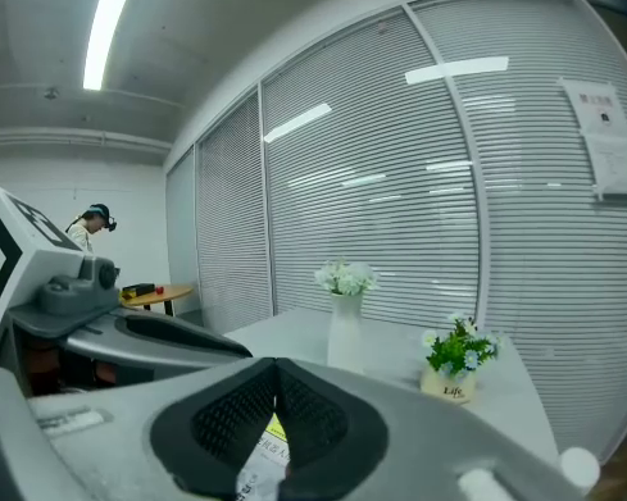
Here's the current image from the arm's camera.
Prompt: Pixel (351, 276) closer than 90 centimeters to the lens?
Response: Yep.

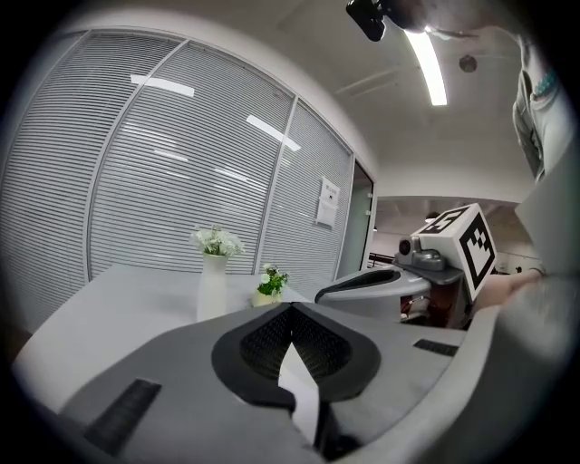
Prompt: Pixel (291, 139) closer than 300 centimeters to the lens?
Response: Yep.

